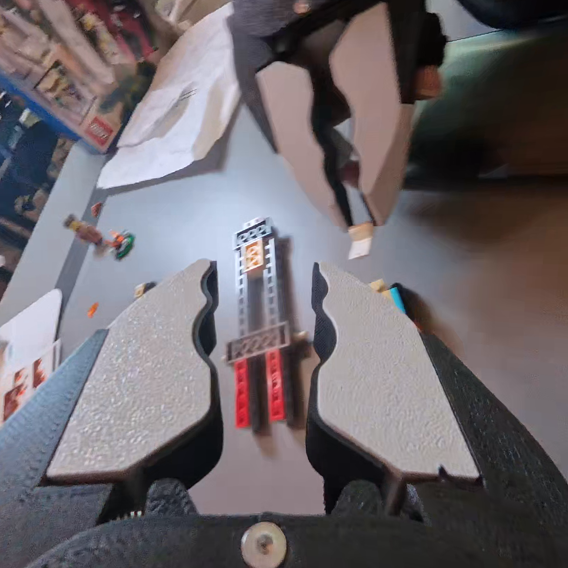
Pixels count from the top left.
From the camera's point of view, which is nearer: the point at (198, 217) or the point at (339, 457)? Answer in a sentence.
Comparing how far the point at (198, 217) and the point at (339, 457) are from the camera, the nearer is the point at (339, 457).
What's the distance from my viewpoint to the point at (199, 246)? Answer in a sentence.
The camera is separated from the point at (199, 246) by 33.3 centimeters.
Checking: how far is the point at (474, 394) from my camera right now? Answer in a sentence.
Measured from the camera, the point at (474, 394) is 7.9 centimeters away.
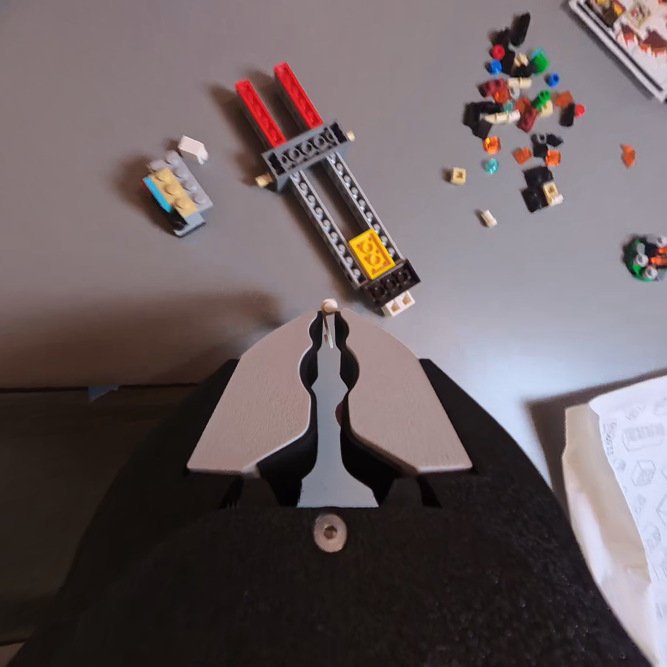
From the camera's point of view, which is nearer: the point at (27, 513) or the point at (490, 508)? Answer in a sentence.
Comparing how far the point at (27, 513) and the point at (490, 508) are from the camera, the nearer is the point at (490, 508).
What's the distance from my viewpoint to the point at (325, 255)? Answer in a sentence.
The camera is separated from the point at (325, 255) by 17.0 centimeters.
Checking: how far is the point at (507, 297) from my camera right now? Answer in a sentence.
Measured from the camera, the point at (507, 297) is 18.7 centimeters away.
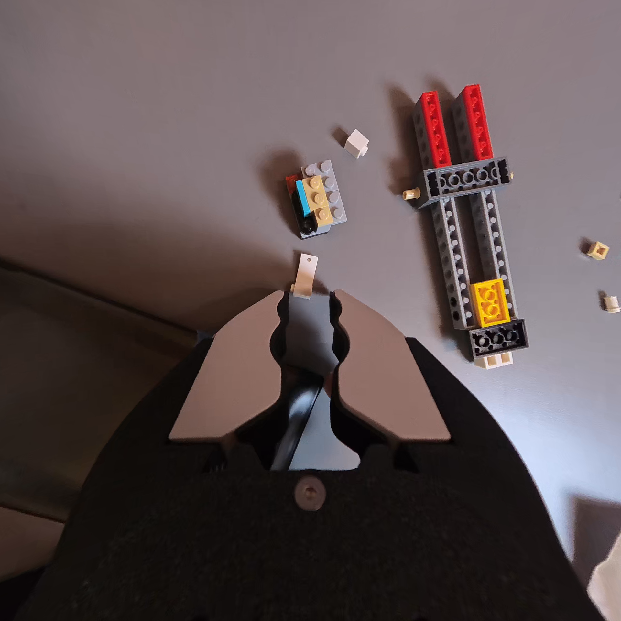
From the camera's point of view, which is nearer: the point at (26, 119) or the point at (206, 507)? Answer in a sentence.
Comparing how far the point at (26, 119) and the point at (206, 507) are from the camera, the nearer is the point at (206, 507).
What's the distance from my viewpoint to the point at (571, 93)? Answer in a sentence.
The camera is separated from the point at (571, 93) by 15.9 centimeters.
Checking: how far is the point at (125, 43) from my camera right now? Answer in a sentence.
Measured from the camera, the point at (125, 43) is 14.0 centimeters away.
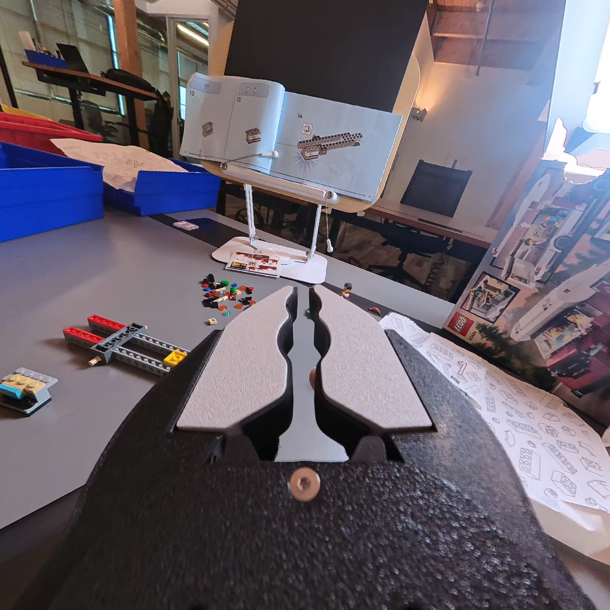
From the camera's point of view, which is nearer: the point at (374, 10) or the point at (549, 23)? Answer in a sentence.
Comparing how far the point at (374, 10) and the point at (549, 23) are from the camera, the nearer is the point at (374, 10).
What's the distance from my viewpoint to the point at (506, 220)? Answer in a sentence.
The camera is separated from the point at (506, 220) by 35.2 centimeters.
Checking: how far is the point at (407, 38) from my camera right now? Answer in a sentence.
Measured from the camera, the point at (407, 38) is 36.3 centimeters away.
